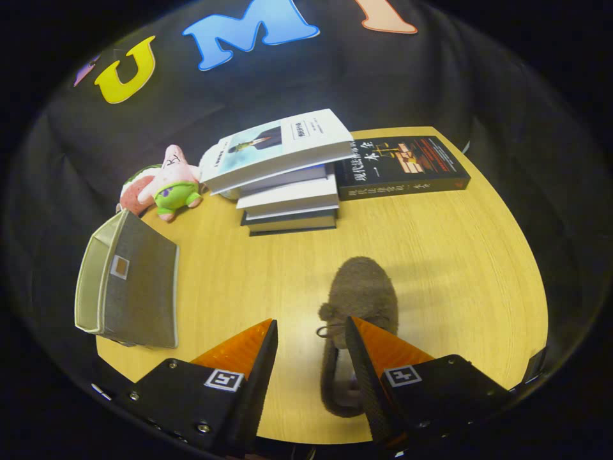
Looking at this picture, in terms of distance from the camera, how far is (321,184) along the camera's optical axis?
318mm

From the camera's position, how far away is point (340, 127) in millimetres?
299

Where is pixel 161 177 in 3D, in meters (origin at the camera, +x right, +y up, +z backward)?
(-0.386, 0.163, -0.445)

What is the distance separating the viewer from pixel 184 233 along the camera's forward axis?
0.462m

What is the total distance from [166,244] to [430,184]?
21.64 inches

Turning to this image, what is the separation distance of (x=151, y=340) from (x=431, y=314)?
0.437 meters

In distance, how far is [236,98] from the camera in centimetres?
46.2

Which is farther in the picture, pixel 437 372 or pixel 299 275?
pixel 299 275

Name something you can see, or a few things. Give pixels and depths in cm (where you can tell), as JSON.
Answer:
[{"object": "brown shoe", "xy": [363, 297], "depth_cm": 20.4}, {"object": "dark book", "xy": [402, 167], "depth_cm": 35.2}, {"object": "grey storage box", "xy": [131, 287]}, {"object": "light wood-grain desk", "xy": [459, 255], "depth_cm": 25.5}, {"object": "plush toy", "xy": [174, 182], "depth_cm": 44.5}]

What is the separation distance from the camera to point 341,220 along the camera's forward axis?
13.99 inches

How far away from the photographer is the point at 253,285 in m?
0.326

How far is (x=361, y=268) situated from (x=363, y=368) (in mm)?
162

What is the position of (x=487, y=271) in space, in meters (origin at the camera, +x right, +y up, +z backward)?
(0.273, -0.069, -0.223)

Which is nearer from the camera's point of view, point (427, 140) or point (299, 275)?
point (299, 275)

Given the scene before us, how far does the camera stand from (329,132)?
295 millimetres

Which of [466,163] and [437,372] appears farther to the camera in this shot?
[466,163]

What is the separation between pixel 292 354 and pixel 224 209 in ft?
1.253

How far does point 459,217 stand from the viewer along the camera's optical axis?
292 mm
